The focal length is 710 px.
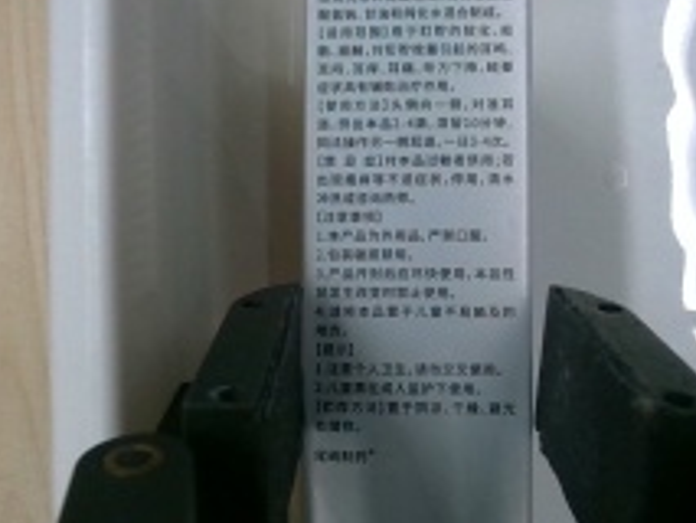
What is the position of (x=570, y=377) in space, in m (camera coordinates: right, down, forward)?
(0.029, 0.015, 0.091)

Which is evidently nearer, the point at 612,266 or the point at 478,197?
the point at 478,197

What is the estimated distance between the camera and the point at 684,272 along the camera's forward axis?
0.641 feet

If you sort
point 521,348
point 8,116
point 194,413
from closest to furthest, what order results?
point 194,413, point 521,348, point 8,116

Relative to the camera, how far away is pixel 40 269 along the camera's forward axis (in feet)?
0.702

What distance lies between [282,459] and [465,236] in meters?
0.037

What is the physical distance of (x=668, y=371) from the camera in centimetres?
7.7

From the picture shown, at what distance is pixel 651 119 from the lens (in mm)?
198

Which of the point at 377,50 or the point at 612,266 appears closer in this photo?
the point at 377,50

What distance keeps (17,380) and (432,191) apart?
0.168 meters

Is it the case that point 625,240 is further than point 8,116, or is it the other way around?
point 8,116

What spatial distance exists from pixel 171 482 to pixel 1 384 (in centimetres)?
17.4

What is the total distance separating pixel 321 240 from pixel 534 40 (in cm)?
13.5

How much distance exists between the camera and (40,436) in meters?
0.211

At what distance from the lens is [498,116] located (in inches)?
3.78

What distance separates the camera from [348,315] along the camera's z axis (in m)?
0.094

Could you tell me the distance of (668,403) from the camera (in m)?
0.072

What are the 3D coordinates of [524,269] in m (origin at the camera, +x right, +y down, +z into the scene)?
(0.023, 0.001, 0.094)

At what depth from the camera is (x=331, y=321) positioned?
9.4 centimetres

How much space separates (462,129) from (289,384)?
0.135ft

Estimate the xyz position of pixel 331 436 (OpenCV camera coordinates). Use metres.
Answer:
(-0.002, 0.023, 0.092)

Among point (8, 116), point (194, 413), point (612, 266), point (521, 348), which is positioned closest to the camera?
point (194, 413)
